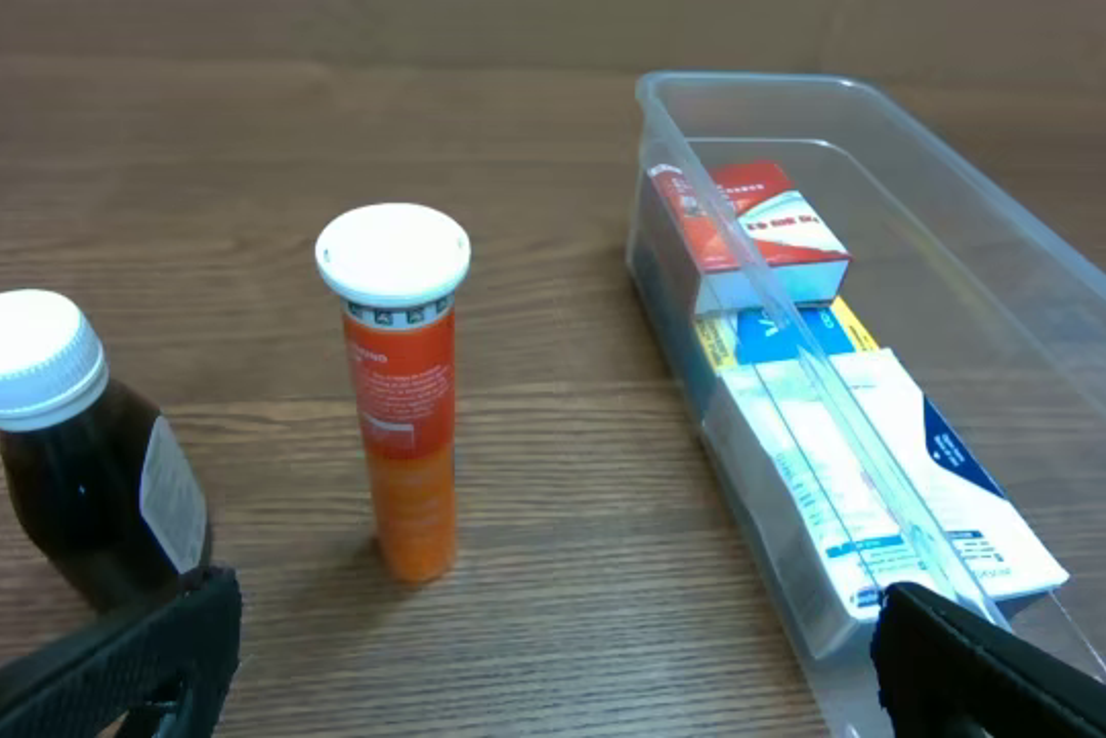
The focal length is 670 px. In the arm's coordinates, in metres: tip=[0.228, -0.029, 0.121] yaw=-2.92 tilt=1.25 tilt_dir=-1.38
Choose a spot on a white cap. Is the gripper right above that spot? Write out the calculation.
White cap: at (17, 347)
Where the gripper would land: below the picture
Gap right in the picture ≈ -0.119 m
Gap up in the picture ≈ 0.066 m
Picture right, in the arm's axes = (cos(yaw), sin(yaw)) = (cos(-2.92), sin(-2.92)) = (-0.976, -0.220)
Picture up, in the arm's axes = (-sin(yaw), cos(yaw)) = (0.220, -0.976)
Move = gap right · picture right + gap up · picture up = -0.119 · (-0.976, -0.220) + 0.066 · (0.220, -0.976) = (0.131, -0.038) m
Target = tip + move = (0.228, -0.029) + (0.131, -0.038) = (0.359, -0.067) m
Distance to move = √(0.131² + (-0.038)²) = 0.136 m
Lined up (within 0.02 m)? 0.136 ≥ 0.02, so no
